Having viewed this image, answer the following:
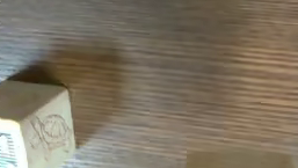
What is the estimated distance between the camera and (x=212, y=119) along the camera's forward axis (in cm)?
13.9

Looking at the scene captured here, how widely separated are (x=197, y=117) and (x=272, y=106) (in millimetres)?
28

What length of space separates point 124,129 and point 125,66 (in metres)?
0.027

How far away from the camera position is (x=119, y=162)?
16.2cm

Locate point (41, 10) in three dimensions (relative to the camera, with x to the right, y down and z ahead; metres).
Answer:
(-0.038, -0.027, 0.149)

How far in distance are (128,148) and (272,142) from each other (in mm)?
59

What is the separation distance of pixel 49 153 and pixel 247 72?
79mm

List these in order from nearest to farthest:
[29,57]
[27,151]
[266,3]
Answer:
[266,3], [27,151], [29,57]

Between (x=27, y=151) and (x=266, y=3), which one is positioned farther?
(x=27, y=151)

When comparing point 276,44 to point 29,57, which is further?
point 29,57

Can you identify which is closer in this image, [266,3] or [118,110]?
[266,3]

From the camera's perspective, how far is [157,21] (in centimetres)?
13.4

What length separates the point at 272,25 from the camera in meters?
0.119

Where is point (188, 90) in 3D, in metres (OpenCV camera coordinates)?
(0.015, 0.002, 0.139)

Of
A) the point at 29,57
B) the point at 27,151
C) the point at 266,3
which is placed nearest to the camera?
the point at 266,3

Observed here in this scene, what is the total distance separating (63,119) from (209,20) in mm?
70

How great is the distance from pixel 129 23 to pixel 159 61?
17 millimetres

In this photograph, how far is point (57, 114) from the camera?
152 mm

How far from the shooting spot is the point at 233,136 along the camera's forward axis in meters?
0.139

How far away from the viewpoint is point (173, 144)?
150 mm

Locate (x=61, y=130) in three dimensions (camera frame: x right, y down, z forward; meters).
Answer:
(-0.032, 0.018, 0.155)

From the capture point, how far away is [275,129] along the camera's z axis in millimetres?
131

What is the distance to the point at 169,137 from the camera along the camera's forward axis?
0.489 ft
